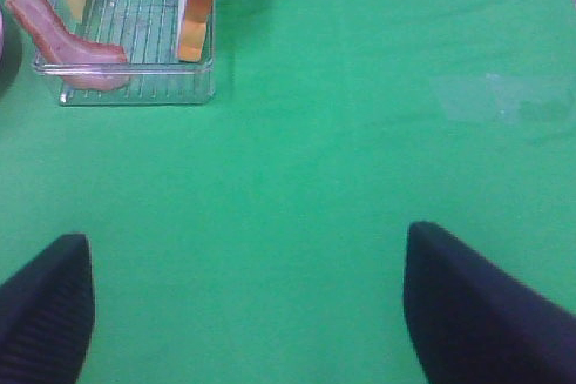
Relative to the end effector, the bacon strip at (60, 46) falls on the left.
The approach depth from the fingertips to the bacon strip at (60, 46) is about 33.8 cm.
